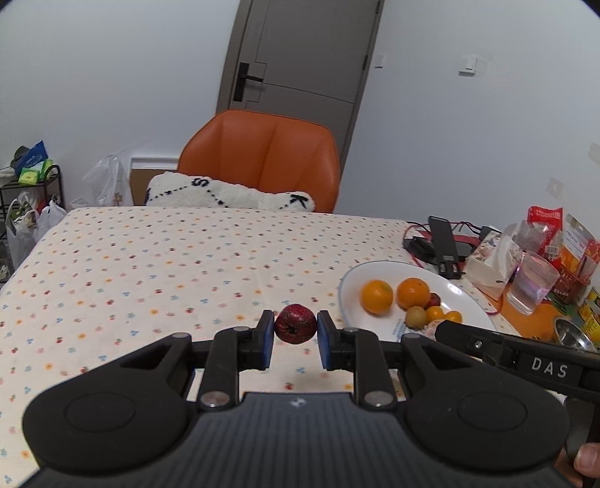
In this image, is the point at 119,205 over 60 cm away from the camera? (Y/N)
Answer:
Y.
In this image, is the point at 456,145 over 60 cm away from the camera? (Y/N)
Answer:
Y.
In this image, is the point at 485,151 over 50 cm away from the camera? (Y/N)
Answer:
Y.
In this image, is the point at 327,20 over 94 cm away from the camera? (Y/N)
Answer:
Y.
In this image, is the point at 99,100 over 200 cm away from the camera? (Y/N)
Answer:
N.
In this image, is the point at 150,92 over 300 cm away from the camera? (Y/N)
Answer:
N.
